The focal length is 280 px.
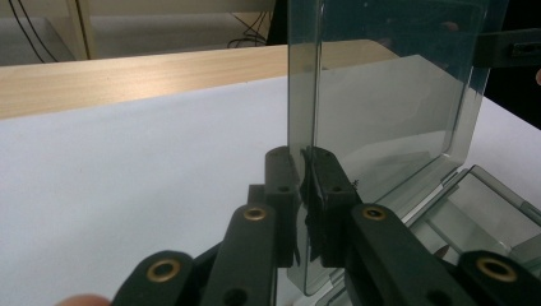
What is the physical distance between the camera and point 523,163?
1.101 ft

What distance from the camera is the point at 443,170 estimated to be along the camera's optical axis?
8.83 inches

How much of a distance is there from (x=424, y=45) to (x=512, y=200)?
14.2 cm

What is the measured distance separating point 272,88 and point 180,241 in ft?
0.627

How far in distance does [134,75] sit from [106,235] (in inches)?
7.53

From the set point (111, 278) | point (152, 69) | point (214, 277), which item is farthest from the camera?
point (152, 69)

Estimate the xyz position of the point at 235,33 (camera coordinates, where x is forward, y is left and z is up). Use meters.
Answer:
(1.850, 0.237, 0.801)

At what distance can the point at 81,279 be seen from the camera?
13.3 centimetres

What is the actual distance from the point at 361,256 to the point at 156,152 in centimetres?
17.1

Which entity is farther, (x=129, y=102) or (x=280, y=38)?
(x=280, y=38)

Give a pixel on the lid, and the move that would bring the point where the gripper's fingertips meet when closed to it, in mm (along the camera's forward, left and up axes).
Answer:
(384, 96), offset (55, -60, 42)

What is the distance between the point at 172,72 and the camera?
30.7 cm

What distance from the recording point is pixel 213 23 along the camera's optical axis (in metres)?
1.749

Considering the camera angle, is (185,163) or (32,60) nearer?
(185,163)

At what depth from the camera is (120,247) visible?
0.148m

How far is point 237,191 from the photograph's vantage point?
19.3 centimetres

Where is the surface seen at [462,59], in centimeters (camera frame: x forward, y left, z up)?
(20.0, -13.9, 6.8)

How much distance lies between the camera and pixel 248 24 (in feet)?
6.009
